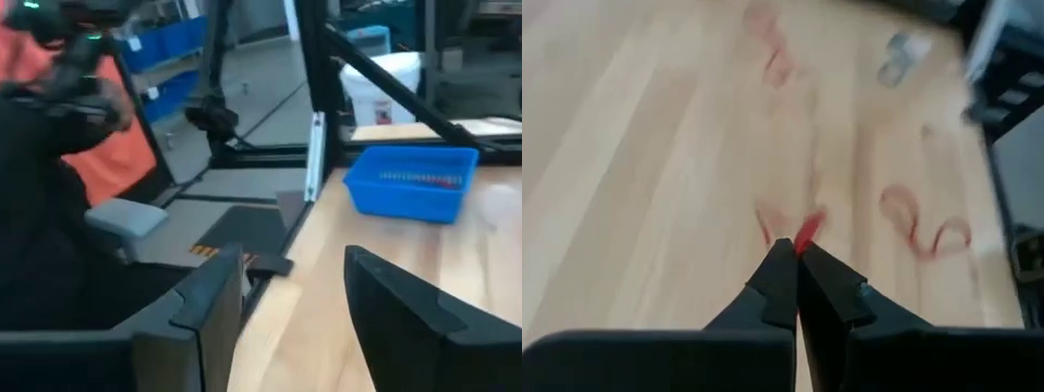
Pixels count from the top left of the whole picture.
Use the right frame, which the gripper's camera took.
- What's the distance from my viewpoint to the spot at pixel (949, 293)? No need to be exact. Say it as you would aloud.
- Thirty-five centimetres.
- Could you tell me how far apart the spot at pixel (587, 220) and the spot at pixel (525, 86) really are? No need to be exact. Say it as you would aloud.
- Sixteen centimetres.
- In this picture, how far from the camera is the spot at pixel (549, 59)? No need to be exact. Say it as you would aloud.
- Thirty-five centimetres.
